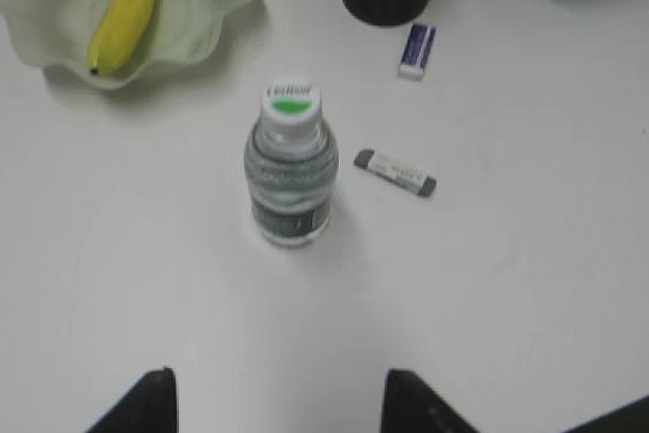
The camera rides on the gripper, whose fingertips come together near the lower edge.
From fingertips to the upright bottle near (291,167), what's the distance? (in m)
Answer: 0.22 meters.
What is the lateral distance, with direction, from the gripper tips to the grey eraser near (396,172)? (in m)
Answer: 0.10 meters right.
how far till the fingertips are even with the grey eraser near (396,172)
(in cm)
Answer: 35 centimeters.
